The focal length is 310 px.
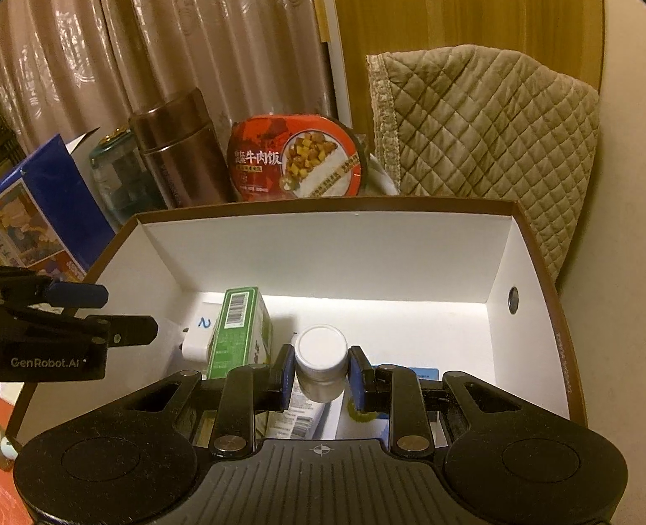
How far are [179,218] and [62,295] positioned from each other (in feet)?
0.418

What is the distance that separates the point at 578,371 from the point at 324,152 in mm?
327

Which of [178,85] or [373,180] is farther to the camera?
[178,85]

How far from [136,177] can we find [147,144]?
3.92 inches

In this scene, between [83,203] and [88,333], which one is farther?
[83,203]

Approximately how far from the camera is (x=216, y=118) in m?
1.195

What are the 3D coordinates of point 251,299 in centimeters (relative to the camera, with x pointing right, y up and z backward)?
(-5.8, -3.0, -24.6)

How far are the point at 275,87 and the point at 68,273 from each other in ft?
3.578

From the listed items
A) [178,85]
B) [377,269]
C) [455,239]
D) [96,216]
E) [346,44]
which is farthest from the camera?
[178,85]

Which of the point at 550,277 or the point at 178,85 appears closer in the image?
the point at 550,277

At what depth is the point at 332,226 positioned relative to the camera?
0.238 metres

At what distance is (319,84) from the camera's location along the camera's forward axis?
1113 millimetres

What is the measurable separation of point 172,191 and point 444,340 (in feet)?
1.259

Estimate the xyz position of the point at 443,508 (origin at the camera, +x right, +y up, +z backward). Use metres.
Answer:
(0.020, -0.040, -0.037)

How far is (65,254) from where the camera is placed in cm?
26.3

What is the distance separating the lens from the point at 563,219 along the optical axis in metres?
0.452

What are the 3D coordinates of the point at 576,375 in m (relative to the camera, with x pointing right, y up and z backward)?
(0.121, -0.051, -0.106)

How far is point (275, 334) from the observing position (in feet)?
0.937

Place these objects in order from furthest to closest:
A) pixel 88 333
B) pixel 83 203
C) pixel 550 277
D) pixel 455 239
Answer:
pixel 83 203
pixel 455 239
pixel 550 277
pixel 88 333

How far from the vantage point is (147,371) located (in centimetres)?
26.9

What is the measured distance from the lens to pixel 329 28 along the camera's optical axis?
1.869ft

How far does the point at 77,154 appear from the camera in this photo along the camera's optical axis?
0.363 metres

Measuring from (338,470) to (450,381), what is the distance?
0.159 feet
